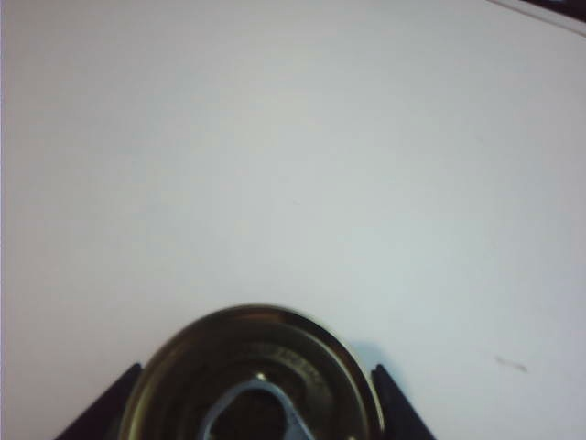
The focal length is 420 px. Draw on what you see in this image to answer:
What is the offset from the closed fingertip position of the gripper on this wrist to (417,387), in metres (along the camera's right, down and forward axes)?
(0.062, 0.038, 0.090)

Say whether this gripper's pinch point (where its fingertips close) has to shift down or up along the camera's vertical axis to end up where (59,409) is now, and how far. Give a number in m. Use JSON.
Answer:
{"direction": "down", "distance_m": 0.052}

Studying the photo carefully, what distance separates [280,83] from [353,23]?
0.09m

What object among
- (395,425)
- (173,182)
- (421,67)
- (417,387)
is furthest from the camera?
(421,67)

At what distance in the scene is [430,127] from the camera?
0.897ft

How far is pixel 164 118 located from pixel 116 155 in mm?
43

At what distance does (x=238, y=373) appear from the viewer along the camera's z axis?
92 mm

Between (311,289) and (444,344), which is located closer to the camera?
(444,344)

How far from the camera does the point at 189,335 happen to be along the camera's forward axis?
0.314ft

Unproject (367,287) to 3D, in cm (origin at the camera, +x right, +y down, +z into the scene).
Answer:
(3.6, 3.5, 21.5)

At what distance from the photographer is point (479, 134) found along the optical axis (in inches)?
10.49

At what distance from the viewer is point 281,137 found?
0.28m

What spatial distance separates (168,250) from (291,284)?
0.245 ft

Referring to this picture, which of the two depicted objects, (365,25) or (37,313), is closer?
(37,313)

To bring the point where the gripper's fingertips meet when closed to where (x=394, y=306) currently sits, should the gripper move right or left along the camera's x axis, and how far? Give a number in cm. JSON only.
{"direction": "right", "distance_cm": 5.7}

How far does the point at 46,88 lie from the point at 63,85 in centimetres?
1.5

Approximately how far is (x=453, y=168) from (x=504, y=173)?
0.03 meters

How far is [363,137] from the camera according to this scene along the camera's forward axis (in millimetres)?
274

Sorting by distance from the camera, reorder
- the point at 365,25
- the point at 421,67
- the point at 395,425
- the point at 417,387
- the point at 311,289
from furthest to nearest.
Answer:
the point at 365,25, the point at 421,67, the point at 311,289, the point at 417,387, the point at 395,425

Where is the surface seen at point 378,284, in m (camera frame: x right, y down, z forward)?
(0.041, 0.034, 0.215)

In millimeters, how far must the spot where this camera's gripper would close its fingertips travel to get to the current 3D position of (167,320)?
133

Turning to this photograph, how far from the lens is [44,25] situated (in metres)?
0.39

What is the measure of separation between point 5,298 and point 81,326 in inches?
2.08

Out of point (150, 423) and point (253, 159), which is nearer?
point (150, 423)

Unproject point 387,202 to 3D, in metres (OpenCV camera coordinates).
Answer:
(0.052, -0.010, 0.243)

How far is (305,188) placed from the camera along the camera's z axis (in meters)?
0.26

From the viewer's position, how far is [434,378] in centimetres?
18.8
